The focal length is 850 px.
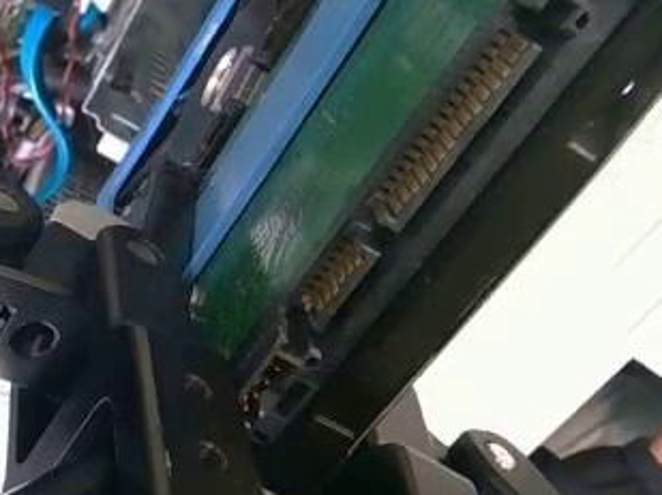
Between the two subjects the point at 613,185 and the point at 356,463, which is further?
the point at 613,185

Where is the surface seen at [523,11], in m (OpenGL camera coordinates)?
(0.020, 0.025, -0.095)

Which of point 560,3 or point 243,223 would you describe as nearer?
point 560,3

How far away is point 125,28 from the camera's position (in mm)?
243

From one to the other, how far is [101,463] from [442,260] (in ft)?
0.151

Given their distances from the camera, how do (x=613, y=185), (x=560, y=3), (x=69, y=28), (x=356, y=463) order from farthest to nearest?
(x=613, y=185)
(x=69, y=28)
(x=356, y=463)
(x=560, y=3)

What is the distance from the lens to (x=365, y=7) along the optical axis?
0.393 ft

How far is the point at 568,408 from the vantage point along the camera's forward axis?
0.547 meters

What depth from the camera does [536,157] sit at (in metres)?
0.098

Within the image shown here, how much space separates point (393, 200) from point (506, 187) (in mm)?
13

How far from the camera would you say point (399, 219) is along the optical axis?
0.104 meters

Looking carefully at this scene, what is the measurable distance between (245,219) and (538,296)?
1.288ft

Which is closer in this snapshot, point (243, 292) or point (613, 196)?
point (243, 292)

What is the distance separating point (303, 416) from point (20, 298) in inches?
1.55

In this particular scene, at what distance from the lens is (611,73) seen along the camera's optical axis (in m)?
0.094

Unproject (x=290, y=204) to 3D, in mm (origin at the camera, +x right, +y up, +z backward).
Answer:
(-6, 6, -118)

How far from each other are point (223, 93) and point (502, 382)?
40.4cm

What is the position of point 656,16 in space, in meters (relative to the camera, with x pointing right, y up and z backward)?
(0.032, 0.023, -0.091)

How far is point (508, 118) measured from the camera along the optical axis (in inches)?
3.79

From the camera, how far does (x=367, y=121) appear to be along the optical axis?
0.362ft

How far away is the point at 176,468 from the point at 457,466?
56mm

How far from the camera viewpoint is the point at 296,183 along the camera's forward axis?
0.391ft

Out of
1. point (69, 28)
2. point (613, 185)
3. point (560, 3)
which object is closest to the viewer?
point (560, 3)
